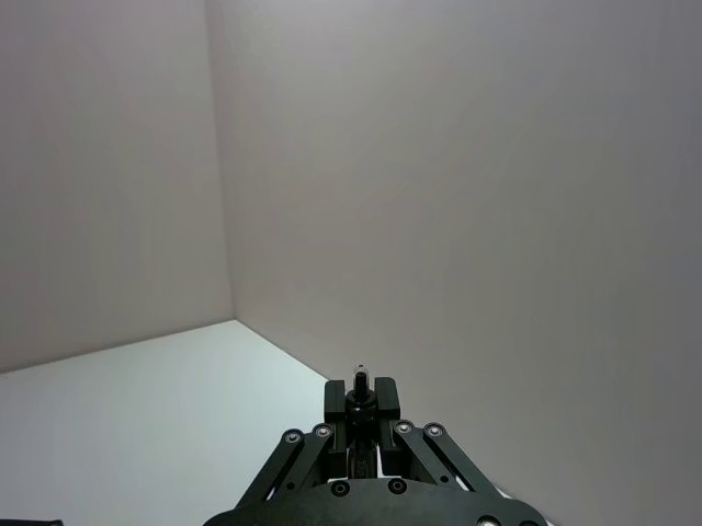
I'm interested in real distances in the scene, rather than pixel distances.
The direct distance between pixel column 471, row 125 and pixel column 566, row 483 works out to 35.6 centimeters.
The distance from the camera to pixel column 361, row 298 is 61.7 centimeters.
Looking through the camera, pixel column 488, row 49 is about 39.0 centimeters away.
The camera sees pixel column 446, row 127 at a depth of 44.4 centimeters.
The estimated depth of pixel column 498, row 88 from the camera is 39.0 centimeters.
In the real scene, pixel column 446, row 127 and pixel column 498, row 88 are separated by 6.7 centimeters, point to point.
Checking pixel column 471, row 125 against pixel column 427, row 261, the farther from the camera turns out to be pixel column 427, row 261.
